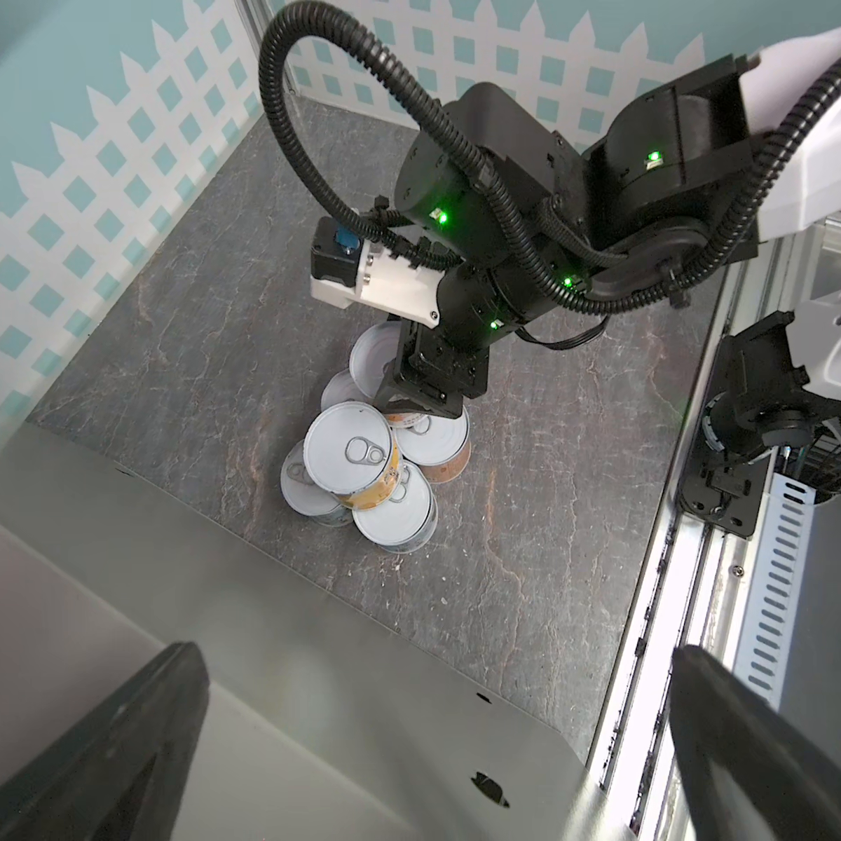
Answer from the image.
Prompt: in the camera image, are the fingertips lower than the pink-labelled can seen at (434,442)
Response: yes

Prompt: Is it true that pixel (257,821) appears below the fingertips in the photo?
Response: yes

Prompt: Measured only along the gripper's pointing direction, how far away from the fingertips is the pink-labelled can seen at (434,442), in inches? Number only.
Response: 12.8

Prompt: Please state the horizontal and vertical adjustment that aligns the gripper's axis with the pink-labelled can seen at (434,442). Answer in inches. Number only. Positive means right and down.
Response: (0.3, 5.6)

